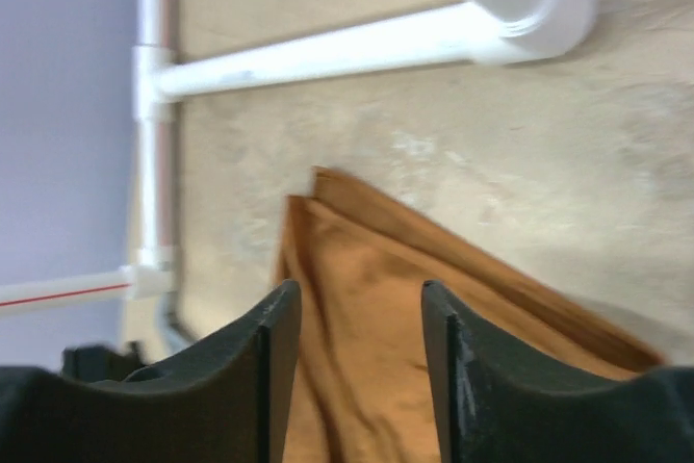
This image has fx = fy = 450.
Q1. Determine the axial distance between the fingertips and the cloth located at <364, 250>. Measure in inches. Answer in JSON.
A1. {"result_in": 3.7}

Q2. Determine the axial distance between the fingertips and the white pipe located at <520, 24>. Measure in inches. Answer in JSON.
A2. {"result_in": 3.3}

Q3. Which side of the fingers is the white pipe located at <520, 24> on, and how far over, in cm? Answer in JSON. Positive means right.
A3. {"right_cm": 5.8}

